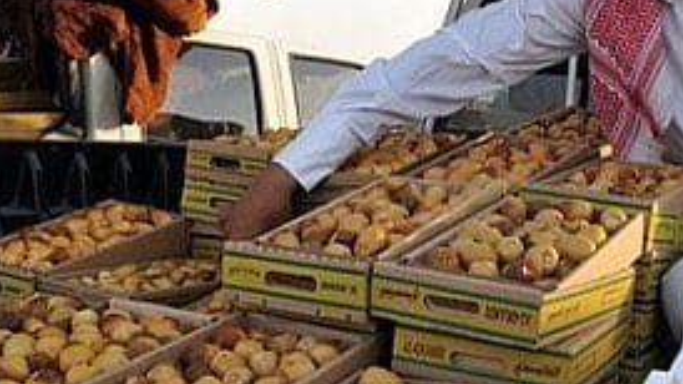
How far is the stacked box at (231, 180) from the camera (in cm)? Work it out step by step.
Endpoints: (285, 128), (205, 233)
Physical size ≈ 32.8 cm
Apparent size = √((285 - 205)² + (233 - 128)²) = 132 px
Focal length ≈ 1210 px
Distance from the camera = focal length × physical size / apparent size = 1210 × 32.8 / 132 = 300.7 cm
